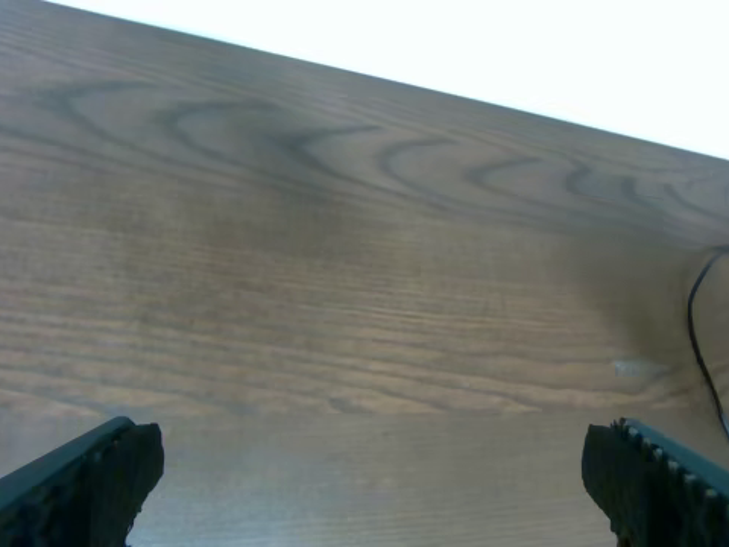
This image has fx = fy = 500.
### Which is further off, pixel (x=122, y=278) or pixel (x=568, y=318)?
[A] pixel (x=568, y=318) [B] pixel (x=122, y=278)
A

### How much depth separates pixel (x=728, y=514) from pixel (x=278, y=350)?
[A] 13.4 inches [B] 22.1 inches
A

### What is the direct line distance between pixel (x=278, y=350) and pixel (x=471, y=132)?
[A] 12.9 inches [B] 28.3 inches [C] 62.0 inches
A

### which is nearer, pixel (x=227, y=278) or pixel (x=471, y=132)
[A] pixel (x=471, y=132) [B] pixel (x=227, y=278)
B

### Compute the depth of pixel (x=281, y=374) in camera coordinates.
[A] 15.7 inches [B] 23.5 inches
A

